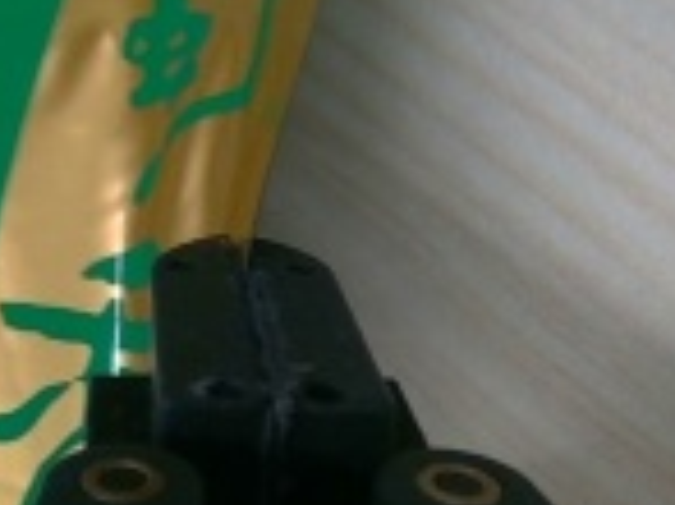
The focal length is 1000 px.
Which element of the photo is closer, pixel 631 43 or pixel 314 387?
pixel 314 387

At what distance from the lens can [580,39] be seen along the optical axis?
0.13 m

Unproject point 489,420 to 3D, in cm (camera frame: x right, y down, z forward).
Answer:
(1.7, 2.0, 12.7)

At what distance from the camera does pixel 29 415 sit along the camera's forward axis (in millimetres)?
121

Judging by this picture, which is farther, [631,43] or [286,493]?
[631,43]

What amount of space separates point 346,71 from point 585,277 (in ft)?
0.13

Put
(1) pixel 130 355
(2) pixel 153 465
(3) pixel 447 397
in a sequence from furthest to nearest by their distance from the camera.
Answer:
1. (3) pixel 447 397
2. (1) pixel 130 355
3. (2) pixel 153 465

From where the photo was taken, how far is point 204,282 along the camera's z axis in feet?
0.31

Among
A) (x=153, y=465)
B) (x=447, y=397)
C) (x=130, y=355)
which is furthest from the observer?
(x=447, y=397)

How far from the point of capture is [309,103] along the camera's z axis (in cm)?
13.7

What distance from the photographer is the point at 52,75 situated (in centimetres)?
12.0

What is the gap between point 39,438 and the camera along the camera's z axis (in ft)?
0.38

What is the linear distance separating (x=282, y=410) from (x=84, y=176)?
0.05 meters

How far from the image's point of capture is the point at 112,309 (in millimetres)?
109

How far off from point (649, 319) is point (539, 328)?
0.040ft

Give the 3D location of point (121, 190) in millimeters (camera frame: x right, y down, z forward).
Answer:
(-24, -7, 110)

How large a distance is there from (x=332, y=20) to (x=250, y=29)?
0.04 m

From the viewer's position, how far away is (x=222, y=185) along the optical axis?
0.350ft

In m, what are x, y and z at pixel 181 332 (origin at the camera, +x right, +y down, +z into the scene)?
(-0.013, 0.007, 0.085)

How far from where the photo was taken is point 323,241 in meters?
0.13

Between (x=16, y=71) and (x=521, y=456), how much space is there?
0.270 ft

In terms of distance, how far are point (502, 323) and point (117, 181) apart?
0.166 feet

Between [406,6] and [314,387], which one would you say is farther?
[406,6]
